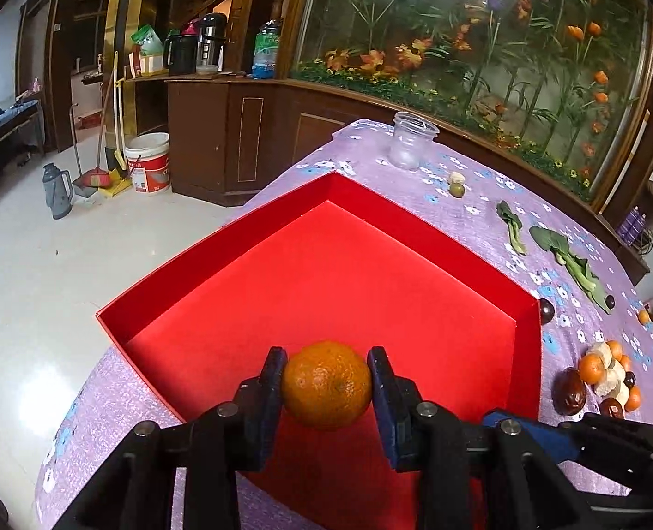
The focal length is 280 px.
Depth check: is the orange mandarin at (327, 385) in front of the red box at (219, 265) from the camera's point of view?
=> yes
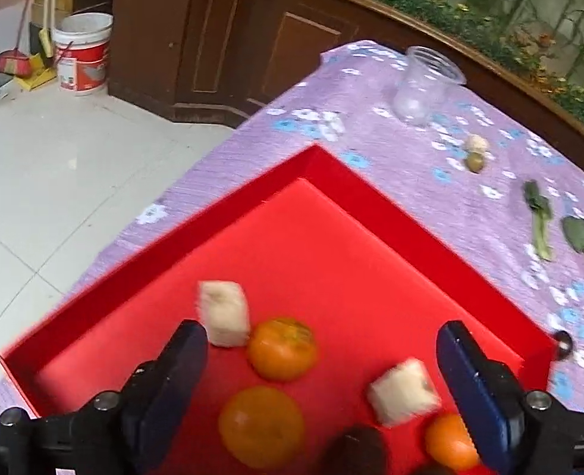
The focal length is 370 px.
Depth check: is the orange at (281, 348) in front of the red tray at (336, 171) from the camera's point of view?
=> yes
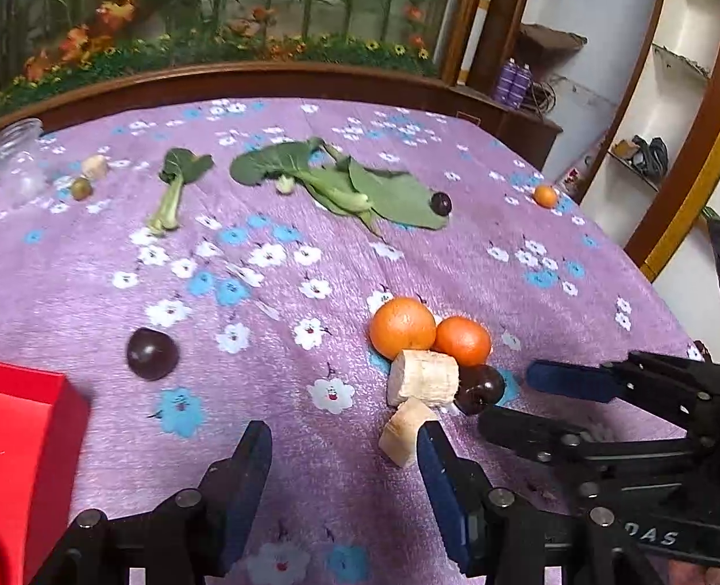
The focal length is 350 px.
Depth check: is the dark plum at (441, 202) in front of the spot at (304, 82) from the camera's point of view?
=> yes
